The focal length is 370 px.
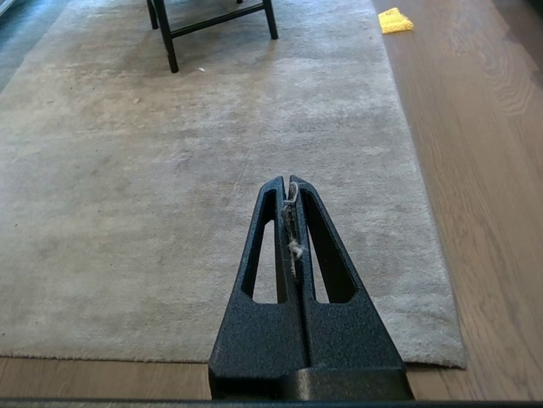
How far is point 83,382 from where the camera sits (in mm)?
708

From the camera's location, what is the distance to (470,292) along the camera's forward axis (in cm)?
74.8

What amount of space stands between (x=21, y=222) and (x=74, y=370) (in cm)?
47.2

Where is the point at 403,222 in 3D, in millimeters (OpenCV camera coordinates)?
(300, 44, 852)

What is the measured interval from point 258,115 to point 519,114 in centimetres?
73.6

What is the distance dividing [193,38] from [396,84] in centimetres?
82.1

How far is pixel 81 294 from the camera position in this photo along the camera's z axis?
817 millimetres

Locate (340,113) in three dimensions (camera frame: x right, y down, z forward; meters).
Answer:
(0.203, -0.268, 1.105)

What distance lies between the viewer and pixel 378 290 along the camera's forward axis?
2.495ft

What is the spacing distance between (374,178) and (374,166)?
4.1cm

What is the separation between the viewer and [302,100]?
3.806 ft

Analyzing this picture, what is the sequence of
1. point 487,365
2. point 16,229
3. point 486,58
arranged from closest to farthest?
point 487,365
point 16,229
point 486,58

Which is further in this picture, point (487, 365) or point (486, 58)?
point (486, 58)

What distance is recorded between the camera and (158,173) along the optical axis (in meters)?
1.025

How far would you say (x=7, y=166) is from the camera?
110.7 cm

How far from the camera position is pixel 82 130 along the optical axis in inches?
46.49

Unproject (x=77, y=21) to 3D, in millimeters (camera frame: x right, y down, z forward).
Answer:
(-920, -865, 1692)

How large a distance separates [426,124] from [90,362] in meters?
1.031

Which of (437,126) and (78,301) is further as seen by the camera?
(437,126)

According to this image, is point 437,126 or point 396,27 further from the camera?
point 396,27

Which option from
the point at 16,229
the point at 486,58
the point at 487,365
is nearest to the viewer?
the point at 487,365

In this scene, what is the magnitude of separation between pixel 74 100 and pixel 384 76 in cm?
108.0

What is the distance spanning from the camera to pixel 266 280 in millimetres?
753
